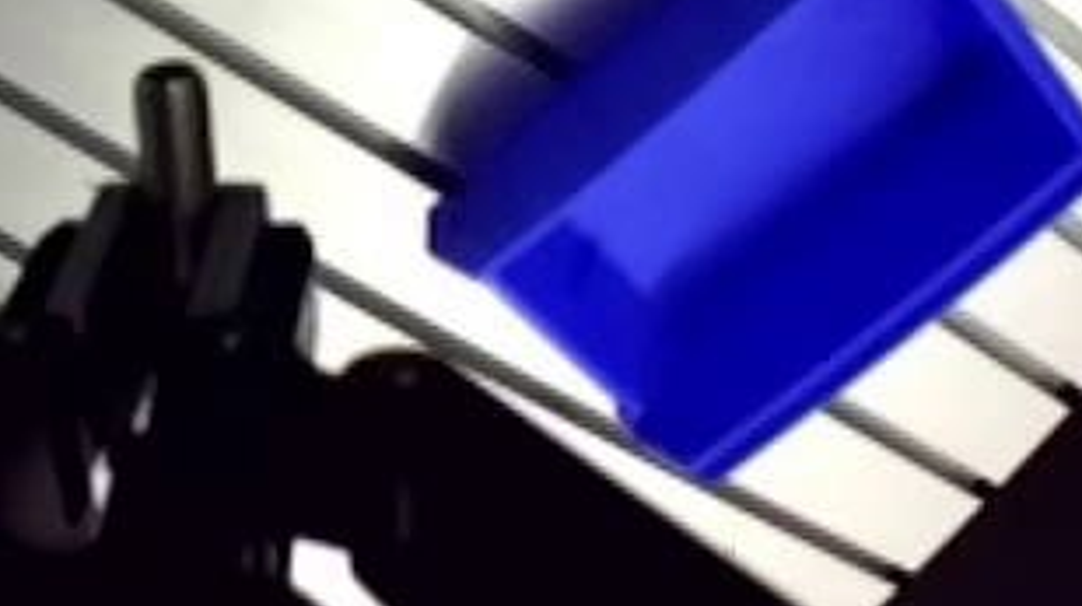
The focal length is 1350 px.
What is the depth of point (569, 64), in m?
0.412
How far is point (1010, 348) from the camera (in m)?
0.448
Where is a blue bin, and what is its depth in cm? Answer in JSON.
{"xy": [807, 162], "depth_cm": 41.2}
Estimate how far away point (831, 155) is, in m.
0.411
